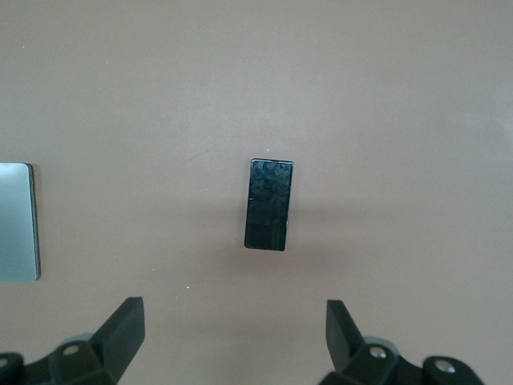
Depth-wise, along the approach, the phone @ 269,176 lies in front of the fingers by 37.2 cm.
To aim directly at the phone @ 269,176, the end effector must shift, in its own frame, up.
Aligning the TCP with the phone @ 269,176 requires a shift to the right.
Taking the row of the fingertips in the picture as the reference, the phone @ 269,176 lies above it.
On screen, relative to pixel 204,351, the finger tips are higher.
